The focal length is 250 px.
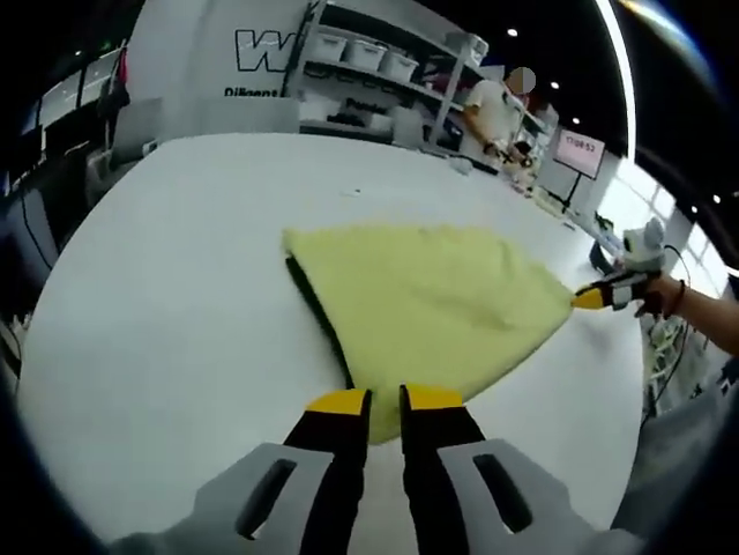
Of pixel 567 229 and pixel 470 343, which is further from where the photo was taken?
pixel 567 229

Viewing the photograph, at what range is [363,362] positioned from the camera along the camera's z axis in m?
0.14

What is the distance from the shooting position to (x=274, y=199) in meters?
0.30

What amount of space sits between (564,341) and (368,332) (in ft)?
0.83

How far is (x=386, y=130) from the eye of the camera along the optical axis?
2.06m

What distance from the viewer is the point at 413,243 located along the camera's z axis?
286mm

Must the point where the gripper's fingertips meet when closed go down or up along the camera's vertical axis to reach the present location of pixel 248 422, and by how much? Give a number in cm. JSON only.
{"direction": "down", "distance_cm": 2.9}

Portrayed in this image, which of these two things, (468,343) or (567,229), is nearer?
(468,343)

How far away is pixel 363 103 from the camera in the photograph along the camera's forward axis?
7.378 feet

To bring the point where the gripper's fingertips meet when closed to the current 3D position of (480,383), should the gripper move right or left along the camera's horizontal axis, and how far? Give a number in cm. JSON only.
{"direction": "right", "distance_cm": 8.1}

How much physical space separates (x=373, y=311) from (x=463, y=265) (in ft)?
0.48

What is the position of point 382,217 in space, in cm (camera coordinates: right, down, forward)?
(1.0, -8.4, 33.9)

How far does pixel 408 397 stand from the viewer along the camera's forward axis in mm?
95

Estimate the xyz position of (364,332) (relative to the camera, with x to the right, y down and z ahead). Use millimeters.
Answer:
(-7, 37, 162)

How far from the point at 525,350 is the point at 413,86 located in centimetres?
244.7

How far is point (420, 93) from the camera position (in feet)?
6.44

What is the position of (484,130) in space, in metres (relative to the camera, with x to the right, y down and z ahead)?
(0.709, -0.960, 1.270)

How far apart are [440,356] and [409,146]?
2242 millimetres

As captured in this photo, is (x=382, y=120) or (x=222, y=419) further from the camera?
(x=382, y=120)

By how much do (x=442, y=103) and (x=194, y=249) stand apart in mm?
2683

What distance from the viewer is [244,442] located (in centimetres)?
9.5

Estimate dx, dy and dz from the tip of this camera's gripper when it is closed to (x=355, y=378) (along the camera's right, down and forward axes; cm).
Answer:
(-0.9, 0.8, 0.9)

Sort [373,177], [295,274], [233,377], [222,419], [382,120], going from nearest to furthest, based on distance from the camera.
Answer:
[222,419], [233,377], [295,274], [373,177], [382,120]

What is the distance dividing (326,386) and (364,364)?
0.090 feet

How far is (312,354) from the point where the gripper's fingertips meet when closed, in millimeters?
48

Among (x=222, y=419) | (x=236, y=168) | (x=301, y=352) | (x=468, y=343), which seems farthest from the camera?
(x=236, y=168)

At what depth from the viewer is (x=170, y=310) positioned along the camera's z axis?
5.35 inches
